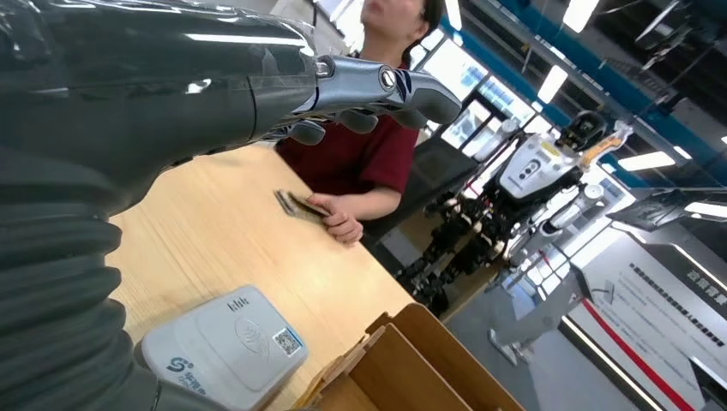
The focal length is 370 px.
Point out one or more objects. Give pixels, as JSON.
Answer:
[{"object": "card reader", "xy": [225, 342]}]

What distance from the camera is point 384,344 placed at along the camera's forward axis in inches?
9.99

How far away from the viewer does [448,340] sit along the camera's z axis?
27.2 centimetres
